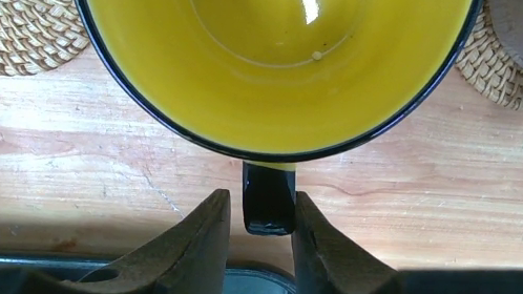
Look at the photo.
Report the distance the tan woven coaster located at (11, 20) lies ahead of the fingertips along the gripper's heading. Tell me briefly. About 2.8in.
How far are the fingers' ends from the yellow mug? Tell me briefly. Close to 2.8in.
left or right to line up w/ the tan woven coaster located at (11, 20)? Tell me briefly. Left, no doubt.
